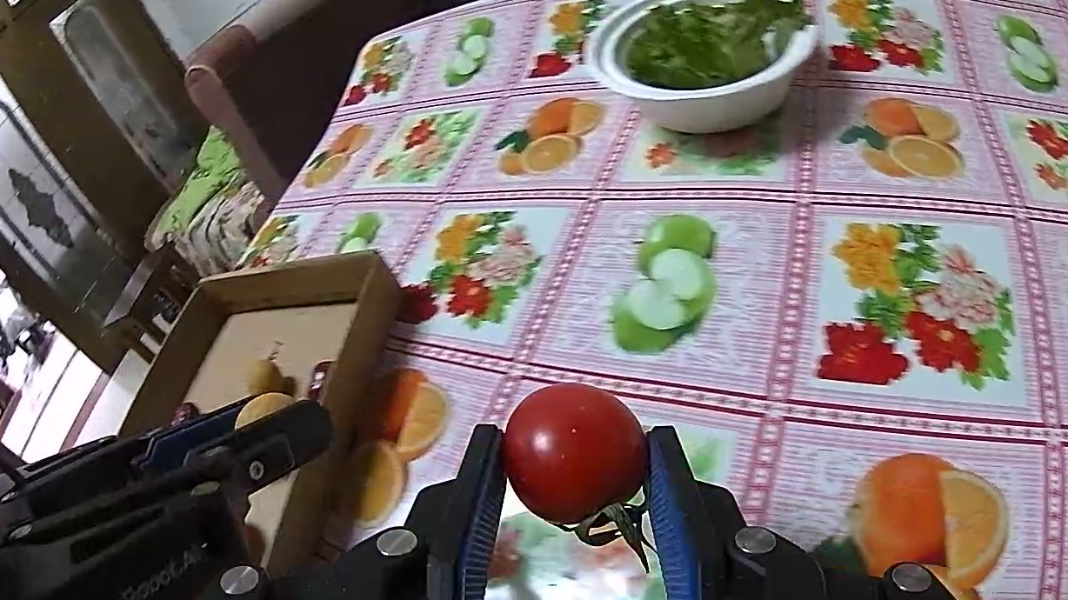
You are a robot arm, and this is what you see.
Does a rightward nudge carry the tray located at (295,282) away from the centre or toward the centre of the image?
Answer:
Toward the centre
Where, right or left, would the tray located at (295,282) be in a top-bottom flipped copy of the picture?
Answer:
Left
